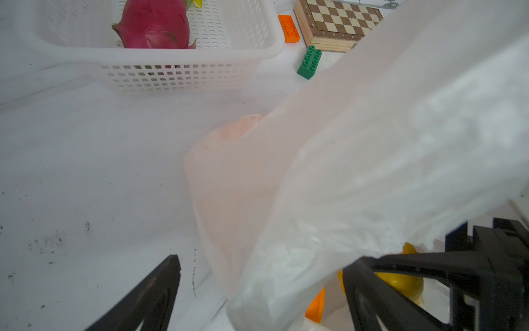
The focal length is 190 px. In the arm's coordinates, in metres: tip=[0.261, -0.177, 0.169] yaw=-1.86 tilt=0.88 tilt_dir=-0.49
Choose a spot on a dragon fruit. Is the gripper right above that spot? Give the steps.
Dragon fruit: at (153, 25)
Where the gripper would land: (230, 253)
Error right in the picture ≈ -0.115 m
Error up in the picture ≈ 0.242 m
Picture right, in the arm's axes = (cos(yaw), sin(yaw)) = (cos(-1.86), sin(-1.86)) = (-0.285, -0.958)
Picture up, in the arm's axes = (-sin(yaw), cos(yaw)) = (0.958, -0.285)
Move = error right × picture right + error up × picture up = -0.115 × (-0.285, -0.958) + 0.242 × (0.958, -0.285) = (0.265, 0.041) m
New position = tip + move = (0.261, -0.177) + (0.265, 0.041) = (0.526, -0.136) m
Distance to move = √(0.265² + 0.041²) = 0.268 m
Lined up (within 0.02 m)? 0.268 ≥ 0.02, so no
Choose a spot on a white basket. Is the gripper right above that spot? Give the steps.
White basket: at (67, 28)
Where the gripper would land: (230, 253)
Error right in the picture ≈ -0.199 m
Error up in the picture ≈ 0.219 m
Picture right, in the arm's axes = (cos(yaw), sin(yaw)) = (cos(-1.86), sin(-1.86)) = (-0.285, -0.958)
Picture up, in the arm's axes = (-sin(yaw), cos(yaw)) = (0.958, -0.285)
Move = error right × picture right + error up × picture up = -0.199 × (-0.285, -0.958) + 0.219 × (0.958, -0.285) = (0.267, 0.128) m
New position = tip + move = (0.261, -0.177) + (0.267, 0.128) = (0.528, -0.049) m
Distance to move = √(0.267² + 0.128²) = 0.296 m
Lined up (within 0.02 m)? 0.296 ≥ 0.02, so no
